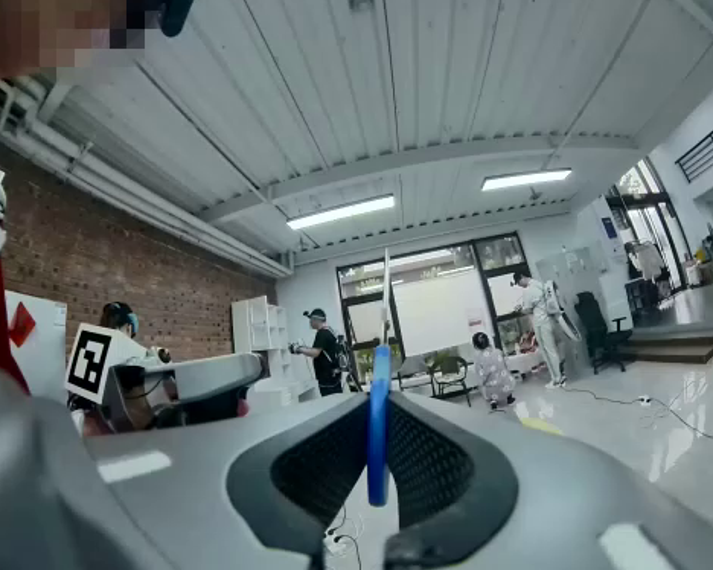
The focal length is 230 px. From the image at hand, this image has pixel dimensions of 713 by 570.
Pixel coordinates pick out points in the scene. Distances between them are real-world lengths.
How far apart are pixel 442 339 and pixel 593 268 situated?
279.2 cm

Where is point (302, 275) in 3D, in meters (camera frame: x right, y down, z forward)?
(-0.998, -0.180, 4.191)

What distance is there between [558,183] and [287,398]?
15.936ft

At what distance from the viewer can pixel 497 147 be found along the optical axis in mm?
1795

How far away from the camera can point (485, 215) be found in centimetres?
347.0

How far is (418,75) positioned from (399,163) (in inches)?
32.23

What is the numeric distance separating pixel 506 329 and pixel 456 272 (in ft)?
4.39

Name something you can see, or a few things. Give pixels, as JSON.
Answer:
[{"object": "blue handle", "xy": [377, 429]}]

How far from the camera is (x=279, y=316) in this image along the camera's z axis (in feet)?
11.61

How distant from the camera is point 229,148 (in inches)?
65.51

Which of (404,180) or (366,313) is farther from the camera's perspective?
(366,313)

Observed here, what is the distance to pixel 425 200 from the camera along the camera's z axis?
2.94 meters

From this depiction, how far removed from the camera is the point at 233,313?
2.81m

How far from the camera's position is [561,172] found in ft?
5.96

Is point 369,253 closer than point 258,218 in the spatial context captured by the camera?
No

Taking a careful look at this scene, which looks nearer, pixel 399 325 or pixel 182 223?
pixel 182 223

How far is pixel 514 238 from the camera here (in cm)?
365.3

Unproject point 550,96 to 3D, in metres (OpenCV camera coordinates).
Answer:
(1.668, -1.673, 1.235)
